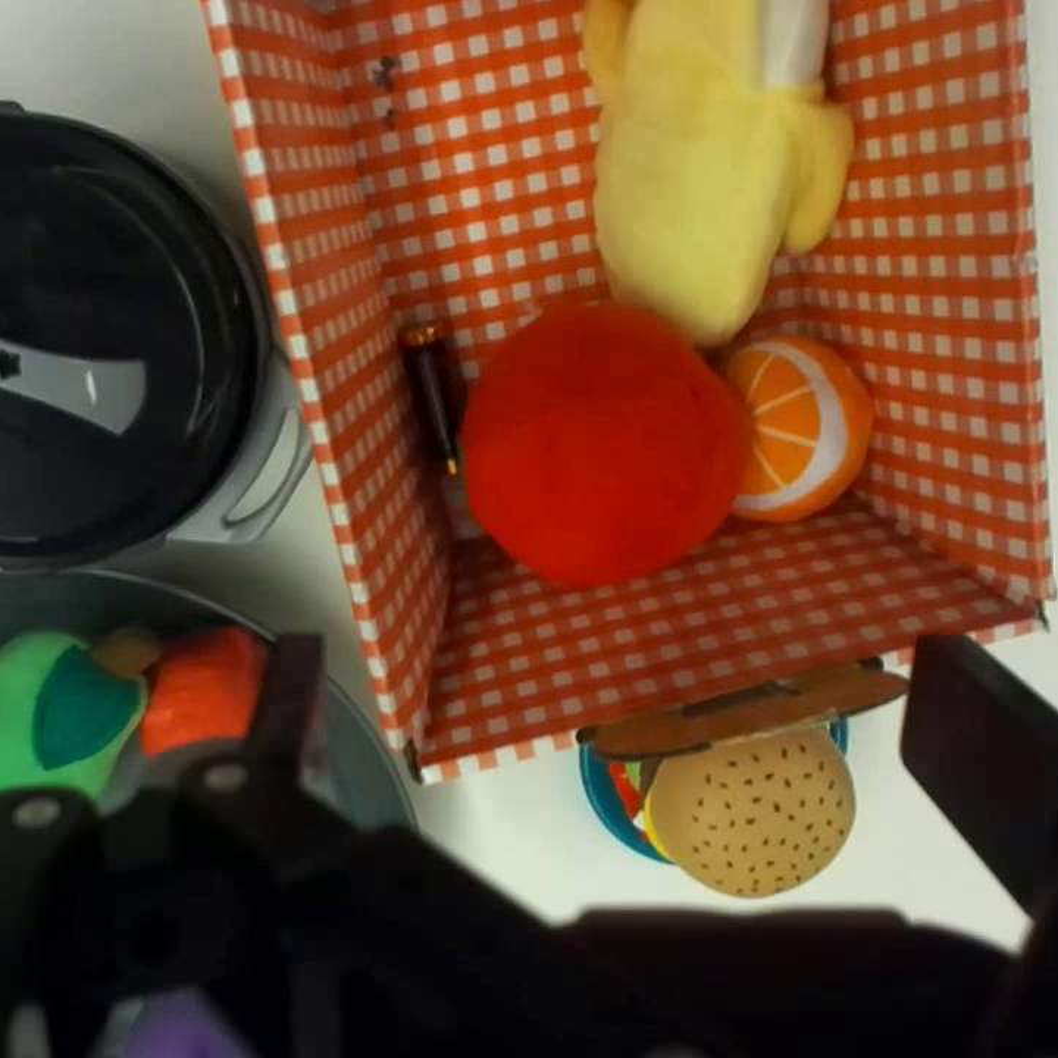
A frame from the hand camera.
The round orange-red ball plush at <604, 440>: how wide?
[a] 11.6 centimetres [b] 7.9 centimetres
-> [b] 7.9 centimetres
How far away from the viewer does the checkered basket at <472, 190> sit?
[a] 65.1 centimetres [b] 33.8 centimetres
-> [b] 33.8 centimetres
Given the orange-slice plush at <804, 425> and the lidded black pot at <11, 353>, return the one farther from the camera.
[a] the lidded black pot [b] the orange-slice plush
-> [b] the orange-slice plush
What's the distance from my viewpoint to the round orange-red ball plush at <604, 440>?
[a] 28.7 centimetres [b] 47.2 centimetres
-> [a] 28.7 centimetres
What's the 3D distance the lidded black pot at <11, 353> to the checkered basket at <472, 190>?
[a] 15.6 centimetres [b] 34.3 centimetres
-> [a] 15.6 centimetres
